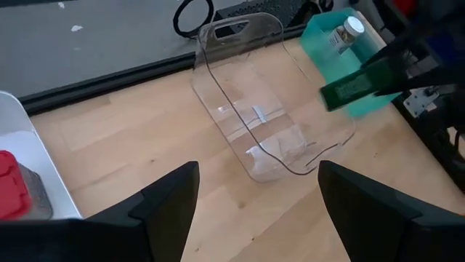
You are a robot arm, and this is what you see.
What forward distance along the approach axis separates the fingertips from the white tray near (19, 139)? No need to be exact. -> Approximately 0.17 m
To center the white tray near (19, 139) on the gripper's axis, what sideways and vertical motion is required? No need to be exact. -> 0.28 m to the left / 0.05 m down
